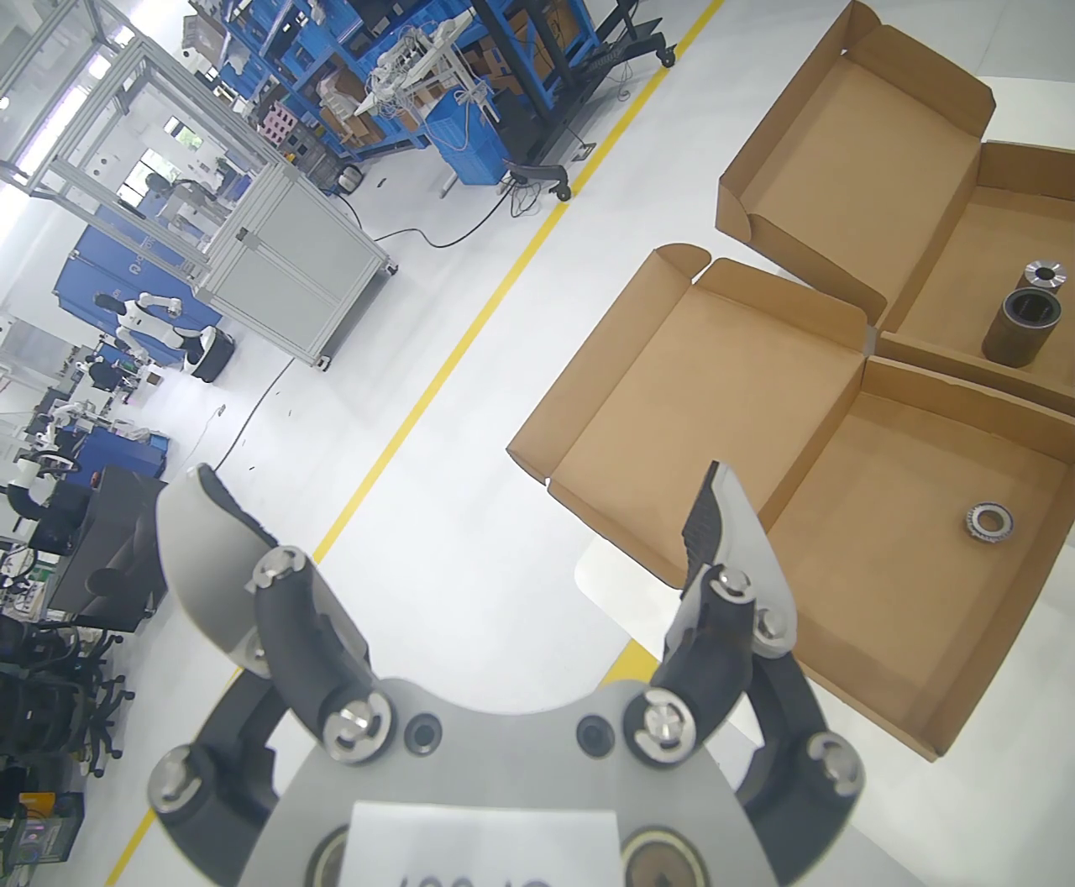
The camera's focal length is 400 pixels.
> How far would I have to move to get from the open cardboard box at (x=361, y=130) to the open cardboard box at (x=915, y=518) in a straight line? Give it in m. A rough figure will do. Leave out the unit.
5.27
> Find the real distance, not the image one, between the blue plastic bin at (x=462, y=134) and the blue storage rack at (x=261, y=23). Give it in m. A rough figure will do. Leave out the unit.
2.41
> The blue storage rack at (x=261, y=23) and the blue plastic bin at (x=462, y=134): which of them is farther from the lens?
blue storage rack
